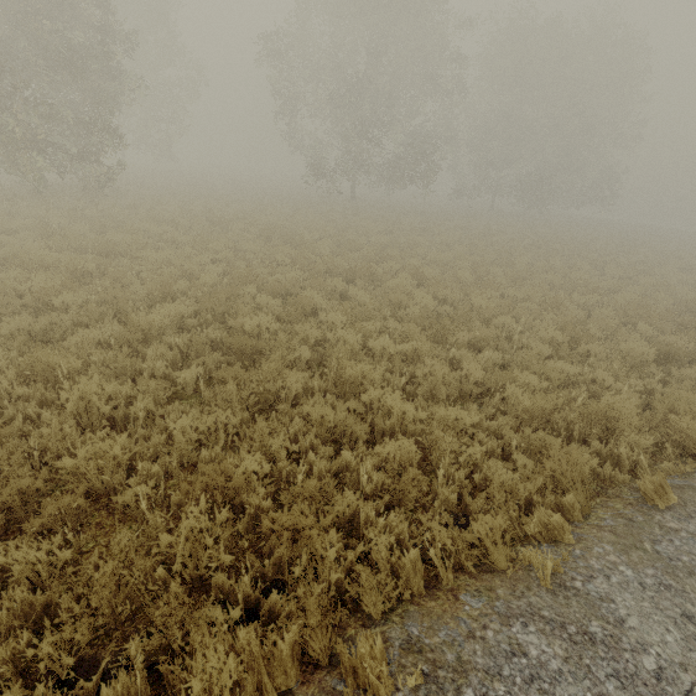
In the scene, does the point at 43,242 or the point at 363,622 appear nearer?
the point at 363,622

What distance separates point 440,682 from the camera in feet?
8.14

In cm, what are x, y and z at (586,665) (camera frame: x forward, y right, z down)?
(268, 160, 214)

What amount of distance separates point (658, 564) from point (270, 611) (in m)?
3.38

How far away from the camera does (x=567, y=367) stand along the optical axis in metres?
7.37

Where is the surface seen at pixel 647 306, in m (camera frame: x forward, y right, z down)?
(12.20, 8.80, -1.19)

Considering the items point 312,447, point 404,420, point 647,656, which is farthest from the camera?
point 404,420

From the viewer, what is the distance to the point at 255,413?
566 centimetres

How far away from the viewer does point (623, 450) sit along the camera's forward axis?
5.28m

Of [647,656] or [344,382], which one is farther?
[344,382]

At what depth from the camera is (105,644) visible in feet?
9.15

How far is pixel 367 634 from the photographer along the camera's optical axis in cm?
270

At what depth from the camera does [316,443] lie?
4862 millimetres

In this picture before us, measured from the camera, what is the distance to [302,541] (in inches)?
136

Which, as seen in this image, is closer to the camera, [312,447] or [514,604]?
[514,604]

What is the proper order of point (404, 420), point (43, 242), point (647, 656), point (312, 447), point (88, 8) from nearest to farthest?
point (647, 656) → point (312, 447) → point (404, 420) → point (43, 242) → point (88, 8)

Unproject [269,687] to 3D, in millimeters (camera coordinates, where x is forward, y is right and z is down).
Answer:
(2397, -496, 2134)

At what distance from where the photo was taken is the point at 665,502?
4.38 metres

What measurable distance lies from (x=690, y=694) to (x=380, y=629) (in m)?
2.01
